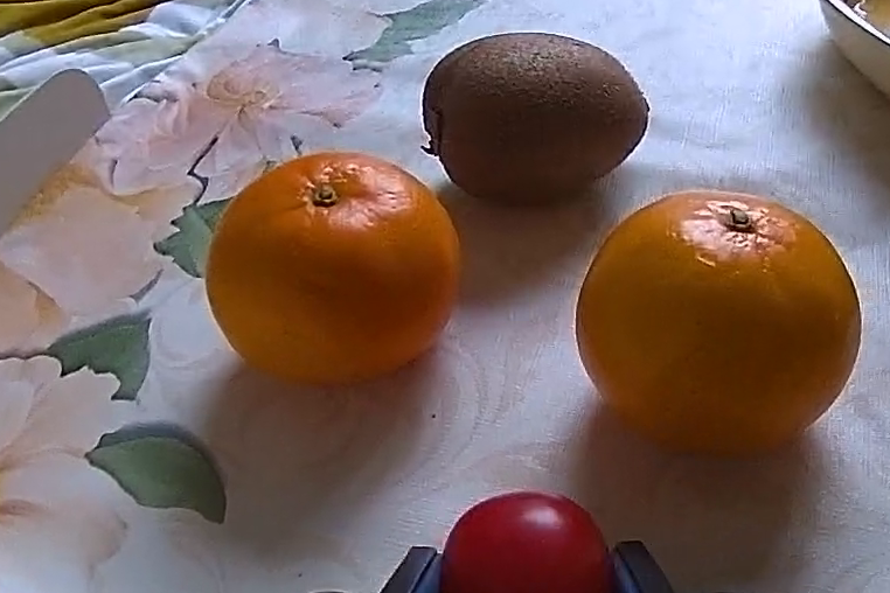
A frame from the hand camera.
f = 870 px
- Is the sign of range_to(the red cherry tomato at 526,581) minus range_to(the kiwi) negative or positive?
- Negative
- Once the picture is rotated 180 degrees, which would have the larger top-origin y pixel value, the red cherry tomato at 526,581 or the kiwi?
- The kiwi
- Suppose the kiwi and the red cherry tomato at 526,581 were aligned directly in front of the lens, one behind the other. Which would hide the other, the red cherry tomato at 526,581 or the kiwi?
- The red cherry tomato
